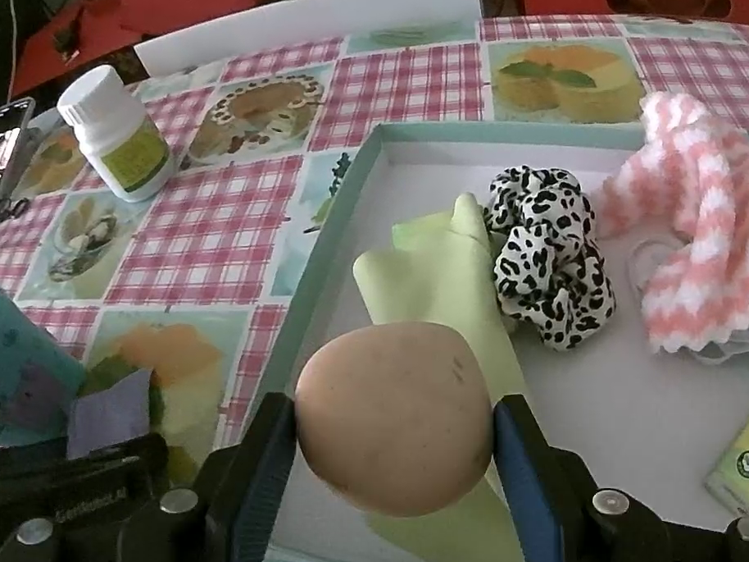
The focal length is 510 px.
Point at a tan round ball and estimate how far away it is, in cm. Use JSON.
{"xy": [395, 410], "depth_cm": 10.7}
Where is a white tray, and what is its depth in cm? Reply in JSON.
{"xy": [650, 421], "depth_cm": 18.1}
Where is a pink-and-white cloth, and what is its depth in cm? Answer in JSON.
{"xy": [728, 195], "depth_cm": 16.2}
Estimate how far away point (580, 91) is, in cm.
32.3
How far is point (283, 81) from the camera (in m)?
0.417
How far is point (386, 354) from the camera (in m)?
0.114
